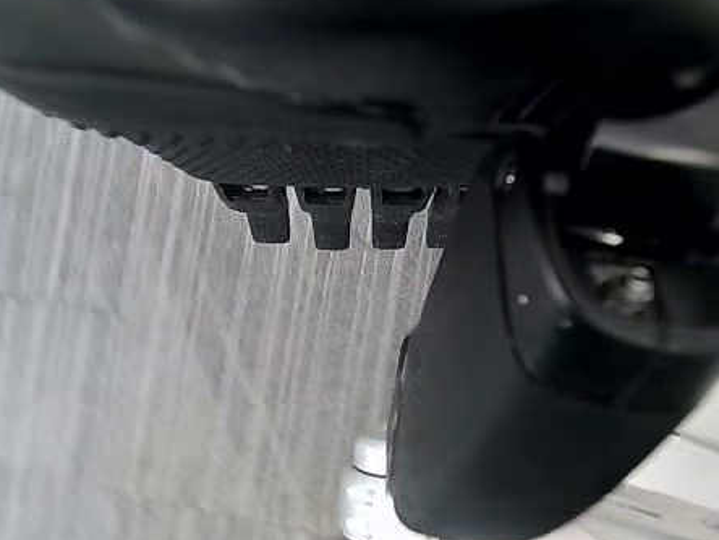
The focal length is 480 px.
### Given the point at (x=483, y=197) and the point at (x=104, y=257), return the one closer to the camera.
The point at (x=483, y=197)

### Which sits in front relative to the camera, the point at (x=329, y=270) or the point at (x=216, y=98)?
The point at (x=216, y=98)

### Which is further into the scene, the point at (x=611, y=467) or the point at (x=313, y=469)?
The point at (x=313, y=469)

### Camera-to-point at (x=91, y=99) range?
About 58 millimeters

